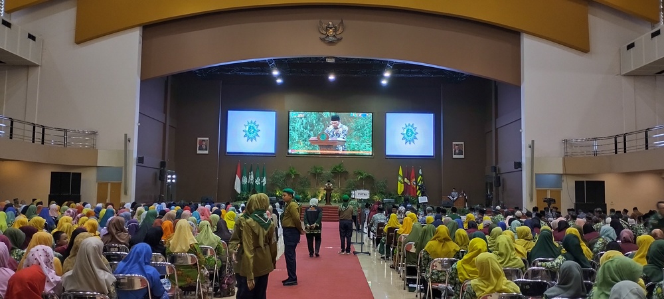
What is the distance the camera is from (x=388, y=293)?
7035mm

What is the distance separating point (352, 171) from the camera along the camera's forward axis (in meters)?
24.7

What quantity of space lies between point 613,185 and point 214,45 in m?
15.5

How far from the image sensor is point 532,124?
17.4m

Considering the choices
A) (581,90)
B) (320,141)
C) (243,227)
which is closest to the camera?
(243,227)

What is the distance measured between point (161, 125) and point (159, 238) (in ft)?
59.0

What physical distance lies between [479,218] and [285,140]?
588 inches

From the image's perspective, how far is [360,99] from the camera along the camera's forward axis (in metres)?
25.2

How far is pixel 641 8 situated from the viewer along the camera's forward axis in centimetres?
1647

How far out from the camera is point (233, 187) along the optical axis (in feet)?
80.9

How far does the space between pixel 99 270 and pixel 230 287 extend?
304 cm

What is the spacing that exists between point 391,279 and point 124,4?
49.8ft

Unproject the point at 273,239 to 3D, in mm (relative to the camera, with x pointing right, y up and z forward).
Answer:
(-596, -912, 4844)

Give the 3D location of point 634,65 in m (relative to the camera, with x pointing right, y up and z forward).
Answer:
(10.51, 2.92, 16.59)

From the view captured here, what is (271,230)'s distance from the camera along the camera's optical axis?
481 centimetres

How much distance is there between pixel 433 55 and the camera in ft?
60.5

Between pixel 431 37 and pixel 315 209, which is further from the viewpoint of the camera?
pixel 431 37

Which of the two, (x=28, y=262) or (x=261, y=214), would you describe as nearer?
(x=28, y=262)

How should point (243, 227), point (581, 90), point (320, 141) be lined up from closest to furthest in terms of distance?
point (243, 227) < point (581, 90) < point (320, 141)

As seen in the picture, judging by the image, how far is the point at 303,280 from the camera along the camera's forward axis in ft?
25.5

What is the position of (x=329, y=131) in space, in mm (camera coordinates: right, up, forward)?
(-120, 947, 24766)

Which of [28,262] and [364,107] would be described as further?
[364,107]

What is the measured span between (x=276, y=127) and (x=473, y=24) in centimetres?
1112
